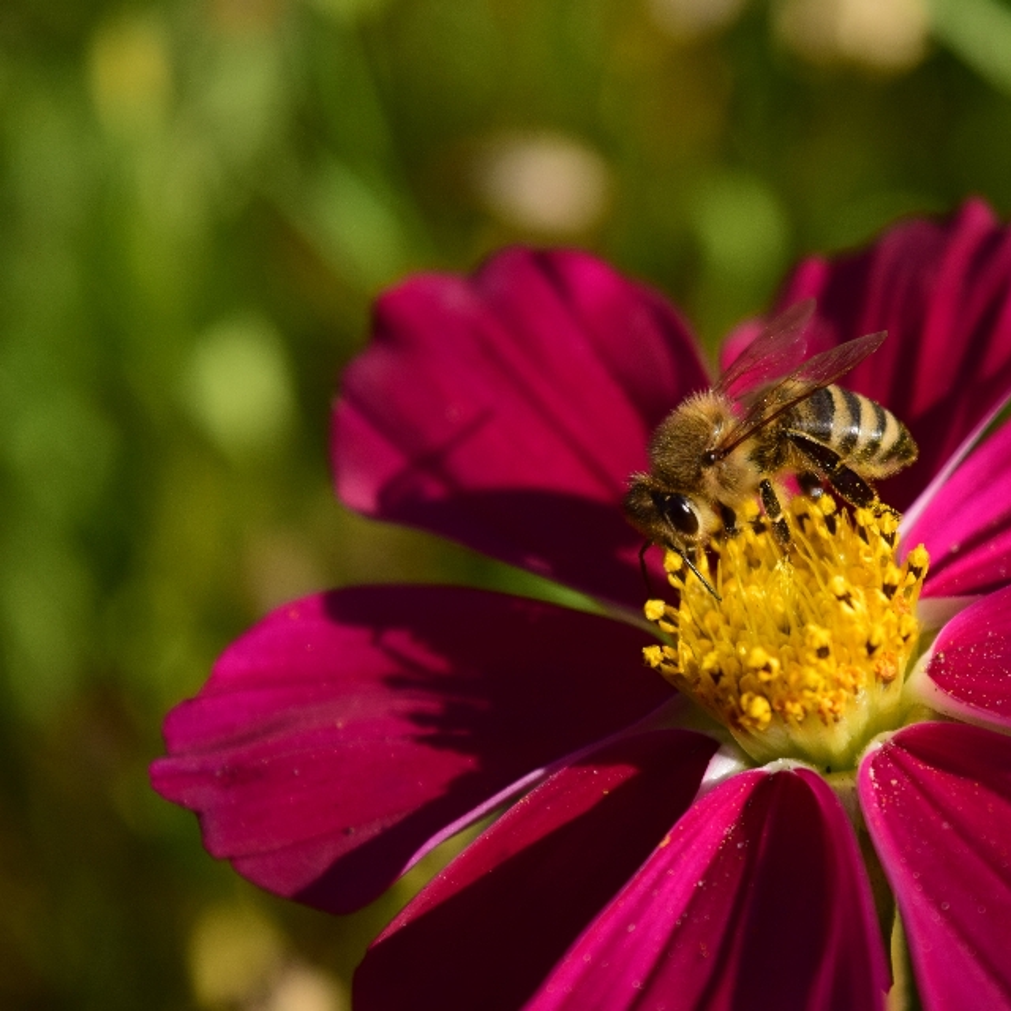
Query: which is nearer, the flower disc florets or pixel (228, 599)
Result: I'd say the flower disc florets.
Query: How far away from the viewer does the bee sit?
Result: It's roughly 0.113m from the lens.
Query: Between pixel (49, 512) and the flower disc florets located at (796, 632), what's the distance?
Result: ~0.071m
Query: Which object, the pink petal located at (389, 729) or pixel (49, 512), has more distance to the camera?
Result: Pixel (49, 512) is more distant.
Query: Compute the depth of pixel (92, 507) in camera coordinates.
Result: Somewhere near 0.160m.
